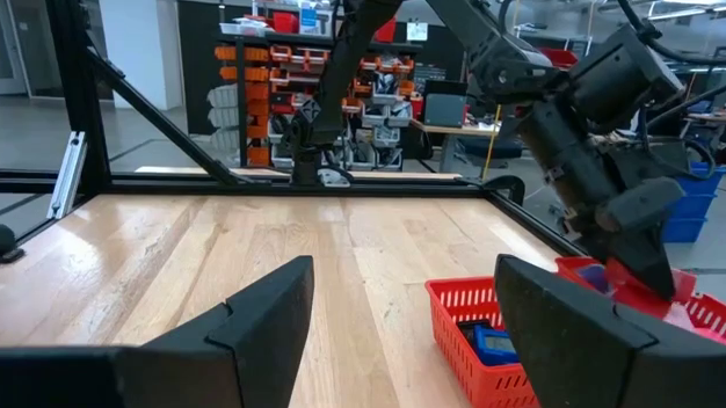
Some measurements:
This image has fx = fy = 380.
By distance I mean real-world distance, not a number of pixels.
the spot at pixel (220, 285) to the spot at pixel (622, 241) dist	39.7 cm
the spot at pixel (622, 241) camera distance	30.7 cm
farther from lens, the spot at pixel (155, 315) or the spot at pixel (629, 327)	the spot at pixel (155, 315)
sensor-to-spot at pixel (220, 285) distance	42.2 cm
sensor-to-spot at pixel (378, 145) distance	233.3 cm
the spot at pixel (189, 72) range from camera	351.9 cm
measured distance the spot at pixel (617, 376) to the spot at pixel (629, 327)	0.8 cm
